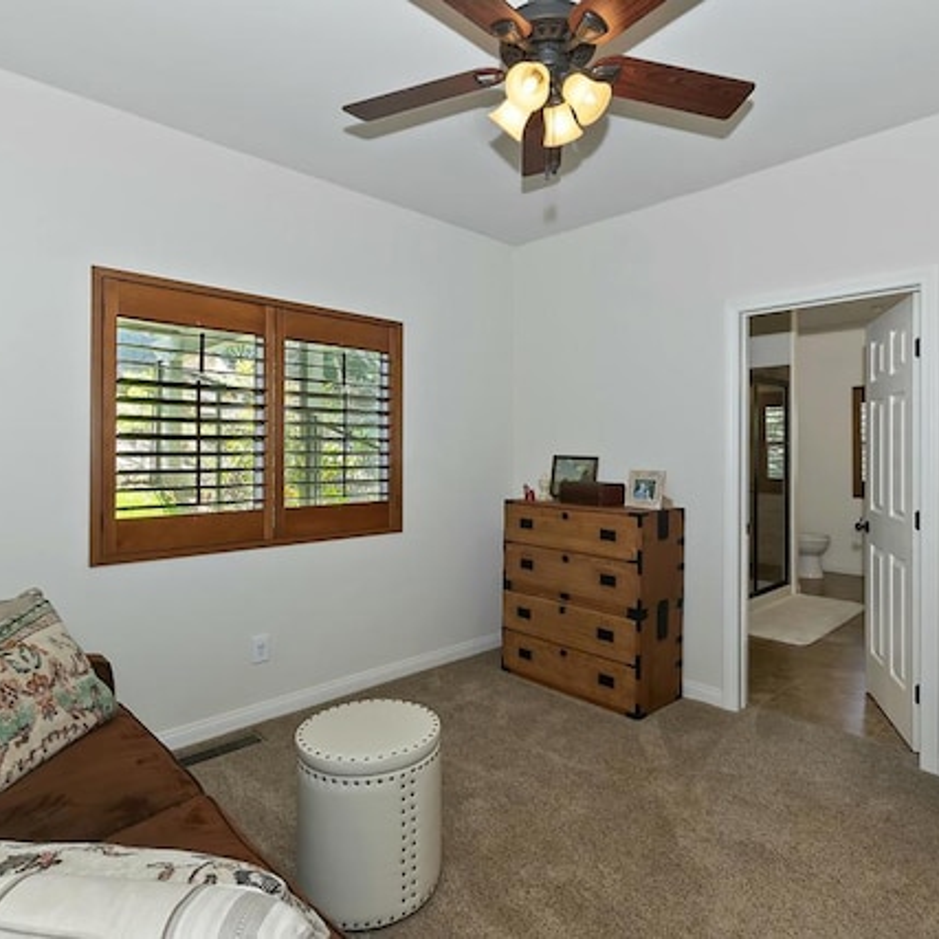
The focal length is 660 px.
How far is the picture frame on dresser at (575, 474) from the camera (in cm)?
389.6
